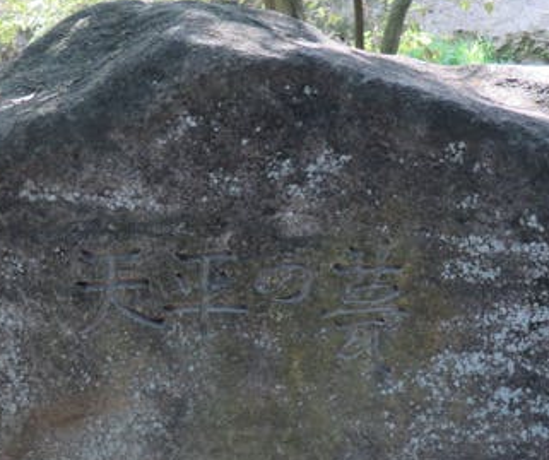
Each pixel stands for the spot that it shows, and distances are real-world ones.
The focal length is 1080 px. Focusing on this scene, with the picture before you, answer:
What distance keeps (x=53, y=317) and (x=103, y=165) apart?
375 millimetres

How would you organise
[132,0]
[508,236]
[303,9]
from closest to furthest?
[508,236] → [132,0] → [303,9]

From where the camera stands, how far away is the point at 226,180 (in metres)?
2.41

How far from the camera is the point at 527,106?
104 inches

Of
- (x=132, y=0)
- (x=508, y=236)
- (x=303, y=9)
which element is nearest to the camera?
(x=508, y=236)

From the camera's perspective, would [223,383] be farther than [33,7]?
No

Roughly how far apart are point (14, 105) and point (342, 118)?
792mm

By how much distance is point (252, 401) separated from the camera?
2509 mm

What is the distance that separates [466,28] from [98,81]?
19.6m

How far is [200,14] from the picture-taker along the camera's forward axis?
2621 mm

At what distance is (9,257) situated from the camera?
2.45m

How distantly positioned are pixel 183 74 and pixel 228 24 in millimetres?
245

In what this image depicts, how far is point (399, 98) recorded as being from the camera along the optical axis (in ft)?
7.75

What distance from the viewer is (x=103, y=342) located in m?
2.50

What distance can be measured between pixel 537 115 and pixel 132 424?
1.18 meters

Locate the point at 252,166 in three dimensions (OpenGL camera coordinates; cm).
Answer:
(-5, 14, -240)

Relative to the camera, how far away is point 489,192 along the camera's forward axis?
2.36 m

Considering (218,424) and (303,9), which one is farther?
(303,9)

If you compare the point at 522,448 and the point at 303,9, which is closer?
the point at 522,448

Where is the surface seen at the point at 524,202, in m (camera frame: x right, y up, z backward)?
(0.54, 0.06, -2.35)

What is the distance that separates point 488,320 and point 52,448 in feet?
3.53

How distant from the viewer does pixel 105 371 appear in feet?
8.25

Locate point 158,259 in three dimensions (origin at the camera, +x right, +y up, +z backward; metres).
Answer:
(-0.26, -0.07, -2.45)
